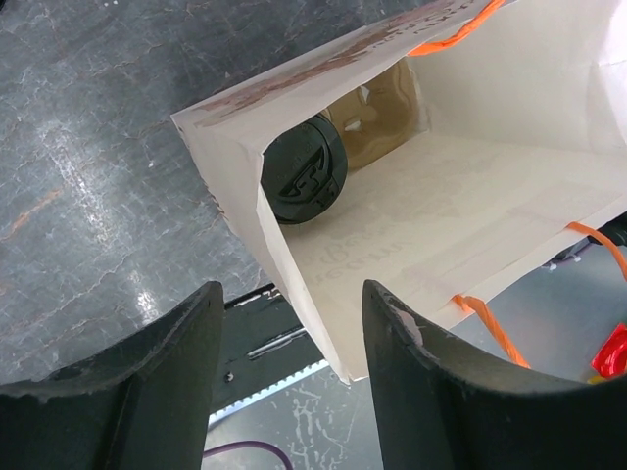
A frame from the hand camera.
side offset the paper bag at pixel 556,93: 161mm right
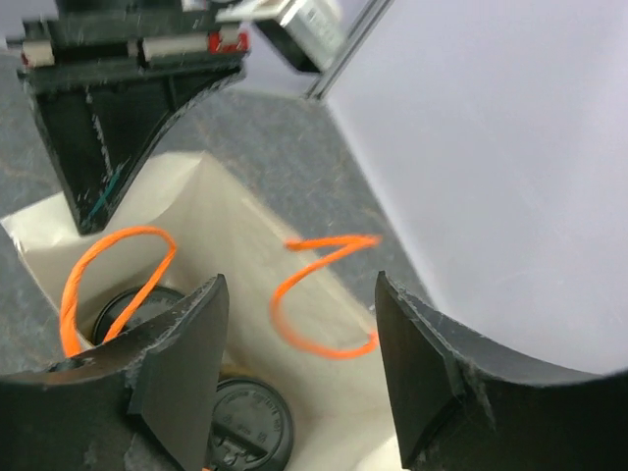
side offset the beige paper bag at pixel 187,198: 82mm left
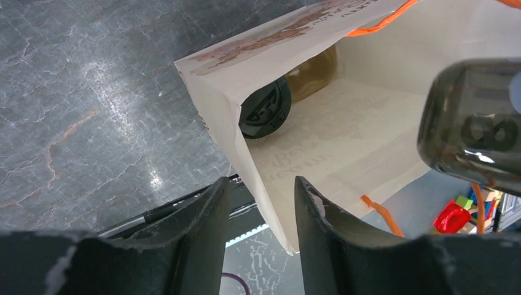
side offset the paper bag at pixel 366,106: 117mm right
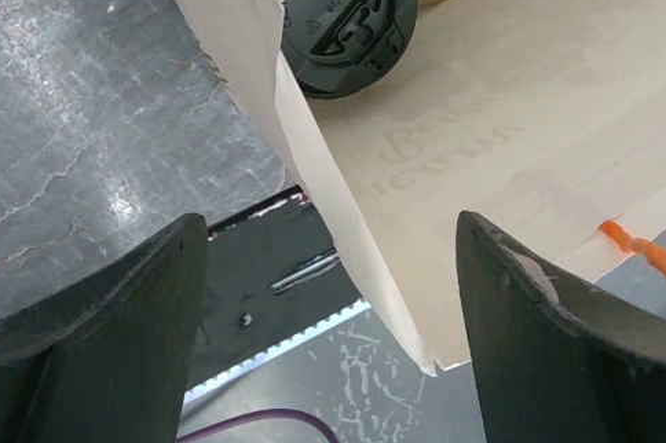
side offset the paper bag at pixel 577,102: 95mm right
